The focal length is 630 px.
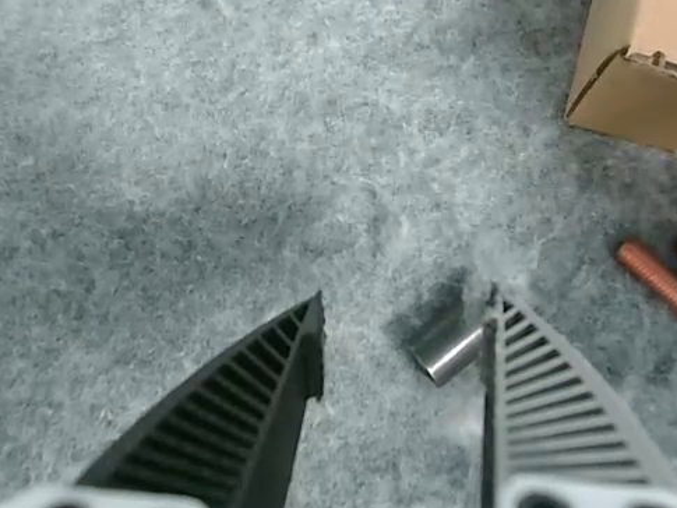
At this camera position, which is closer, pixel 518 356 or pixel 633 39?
pixel 518 356

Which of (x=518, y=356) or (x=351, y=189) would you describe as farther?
(x=351, y=189)

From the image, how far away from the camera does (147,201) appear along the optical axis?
0.695 feet

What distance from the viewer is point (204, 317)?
20.3cm

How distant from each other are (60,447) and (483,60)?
186 mm

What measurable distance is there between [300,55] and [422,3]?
0.047 meters

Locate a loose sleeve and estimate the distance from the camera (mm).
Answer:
[444,341], 192 mm

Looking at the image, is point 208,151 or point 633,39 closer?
point 633,39

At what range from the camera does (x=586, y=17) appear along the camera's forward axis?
21.7 cm

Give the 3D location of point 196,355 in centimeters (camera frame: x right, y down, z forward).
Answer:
(-4.5, 3.2, 20.1)

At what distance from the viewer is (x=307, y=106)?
0.707ft

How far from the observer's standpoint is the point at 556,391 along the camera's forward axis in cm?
9.8

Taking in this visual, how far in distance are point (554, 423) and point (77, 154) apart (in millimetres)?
184

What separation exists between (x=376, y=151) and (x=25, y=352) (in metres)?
0.131

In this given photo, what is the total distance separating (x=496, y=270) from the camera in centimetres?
20.1

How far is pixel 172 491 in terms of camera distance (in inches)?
3.37

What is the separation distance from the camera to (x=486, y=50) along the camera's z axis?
0.216 meters

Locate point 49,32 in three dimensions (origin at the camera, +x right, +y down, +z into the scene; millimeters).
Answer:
(-105, -80, 227)
